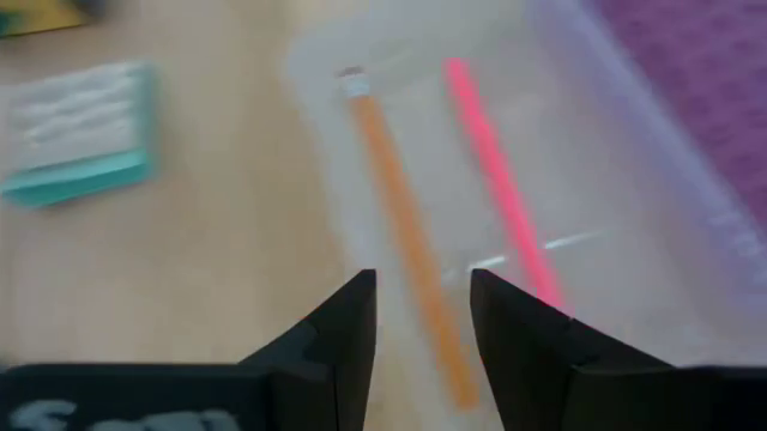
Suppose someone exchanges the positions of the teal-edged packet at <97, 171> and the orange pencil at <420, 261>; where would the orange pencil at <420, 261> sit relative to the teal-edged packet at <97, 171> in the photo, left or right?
left
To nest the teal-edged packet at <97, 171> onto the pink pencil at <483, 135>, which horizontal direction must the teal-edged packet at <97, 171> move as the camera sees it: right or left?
right
